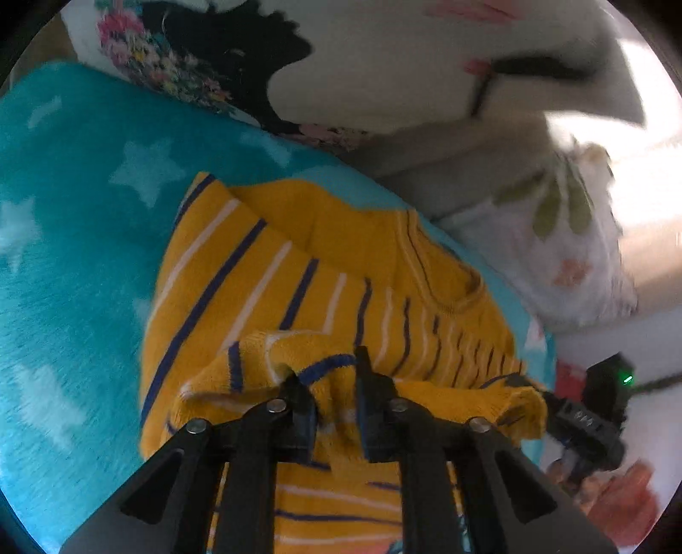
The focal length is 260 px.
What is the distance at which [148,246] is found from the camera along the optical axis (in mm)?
124

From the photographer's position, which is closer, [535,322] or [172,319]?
[172,319]

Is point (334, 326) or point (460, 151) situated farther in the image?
point (460, 151)

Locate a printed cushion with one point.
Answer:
(341, 56)

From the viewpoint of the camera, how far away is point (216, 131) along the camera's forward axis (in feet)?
0.516

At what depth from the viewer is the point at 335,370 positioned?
0.339ft

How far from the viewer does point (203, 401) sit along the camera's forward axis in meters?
0.095

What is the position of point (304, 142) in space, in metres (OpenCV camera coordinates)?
(-0.028, -0.117, 0.193)

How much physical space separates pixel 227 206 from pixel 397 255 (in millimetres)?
132

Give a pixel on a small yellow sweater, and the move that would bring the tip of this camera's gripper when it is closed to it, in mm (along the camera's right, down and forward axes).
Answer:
[324, 273], offset (-8, -42, 32)

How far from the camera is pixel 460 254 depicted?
29.2cm

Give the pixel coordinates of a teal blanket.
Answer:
(77, 264)

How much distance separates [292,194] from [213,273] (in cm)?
7.9

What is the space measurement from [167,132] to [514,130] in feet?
0.939

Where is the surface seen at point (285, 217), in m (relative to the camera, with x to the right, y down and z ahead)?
(-0.034, -0.045, 0.166)

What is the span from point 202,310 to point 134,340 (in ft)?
0.161

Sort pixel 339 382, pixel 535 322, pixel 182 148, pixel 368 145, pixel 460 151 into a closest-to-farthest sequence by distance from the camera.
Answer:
pixel 339 382 → pixel 182 148 → pixel 460 151 → pixel 368 145 → pixel 535 322

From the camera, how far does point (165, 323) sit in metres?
0.108

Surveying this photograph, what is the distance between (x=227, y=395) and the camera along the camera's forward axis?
10.0 centimetres

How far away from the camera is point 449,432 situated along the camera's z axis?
0.228 feet
